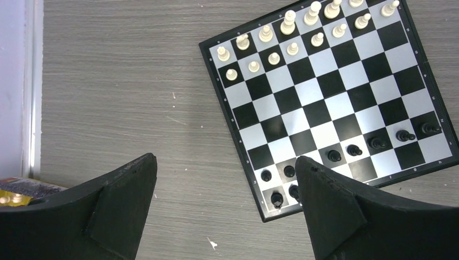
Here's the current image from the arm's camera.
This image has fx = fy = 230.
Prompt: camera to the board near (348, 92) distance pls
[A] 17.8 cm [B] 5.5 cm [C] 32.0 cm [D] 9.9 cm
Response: C

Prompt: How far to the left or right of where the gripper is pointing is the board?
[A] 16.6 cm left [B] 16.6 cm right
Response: B

